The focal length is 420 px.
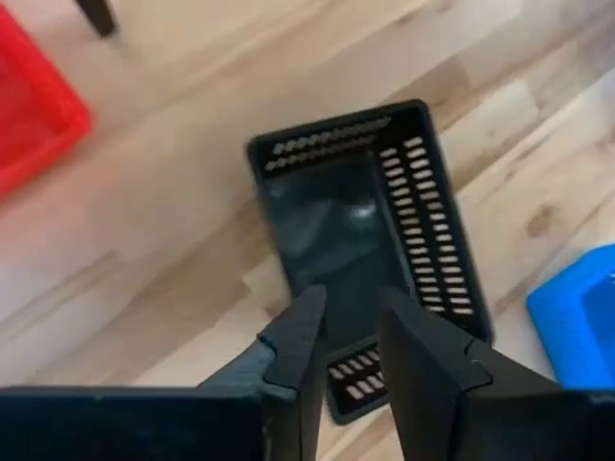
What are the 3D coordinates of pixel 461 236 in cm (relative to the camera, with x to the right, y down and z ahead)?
(9.4, 0.3, 25.0)

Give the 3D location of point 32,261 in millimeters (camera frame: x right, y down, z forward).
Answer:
(-149, 17, 227)

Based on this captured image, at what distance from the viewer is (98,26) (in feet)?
0.774

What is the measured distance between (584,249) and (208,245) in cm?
31.9

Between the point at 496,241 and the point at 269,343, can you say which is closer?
the point at 269,343

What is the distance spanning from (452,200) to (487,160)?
100 millimetres

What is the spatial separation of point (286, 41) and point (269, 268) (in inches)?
5.94

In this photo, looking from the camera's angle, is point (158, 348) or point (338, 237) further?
point (338, 237)

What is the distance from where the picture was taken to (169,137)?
25.2 centimetres

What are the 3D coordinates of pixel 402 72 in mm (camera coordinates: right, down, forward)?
(71, -117, 304)

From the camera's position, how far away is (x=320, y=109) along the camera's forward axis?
0.283 meters

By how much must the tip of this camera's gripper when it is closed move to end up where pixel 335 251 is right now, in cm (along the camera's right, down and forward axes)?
(0.5, -0.6, 17.2)

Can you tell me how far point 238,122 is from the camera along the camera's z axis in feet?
0.871

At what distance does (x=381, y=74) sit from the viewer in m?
0.298

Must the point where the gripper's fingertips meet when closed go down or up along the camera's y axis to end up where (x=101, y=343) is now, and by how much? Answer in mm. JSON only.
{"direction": "down", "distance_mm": 44}

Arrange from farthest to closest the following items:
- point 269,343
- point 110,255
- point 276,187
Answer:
point 276,187 > point 110,255 > point 269,343

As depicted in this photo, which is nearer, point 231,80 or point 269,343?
point 269,343

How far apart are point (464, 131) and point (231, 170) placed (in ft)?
0.601

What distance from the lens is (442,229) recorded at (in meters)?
0.260

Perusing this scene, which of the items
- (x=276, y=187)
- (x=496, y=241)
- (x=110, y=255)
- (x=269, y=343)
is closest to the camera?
(x=269, y=343)

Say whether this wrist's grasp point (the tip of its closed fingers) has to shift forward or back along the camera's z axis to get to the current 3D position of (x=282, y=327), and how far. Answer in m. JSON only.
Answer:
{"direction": "back", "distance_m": 0.030}

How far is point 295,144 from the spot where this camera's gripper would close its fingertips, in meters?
0.143

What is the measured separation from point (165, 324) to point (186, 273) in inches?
1.26

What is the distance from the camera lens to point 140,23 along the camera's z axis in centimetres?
24.9

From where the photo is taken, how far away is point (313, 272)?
0.905 ft

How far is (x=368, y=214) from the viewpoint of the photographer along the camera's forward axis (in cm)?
28.9

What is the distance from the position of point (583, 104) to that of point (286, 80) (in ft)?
0.898
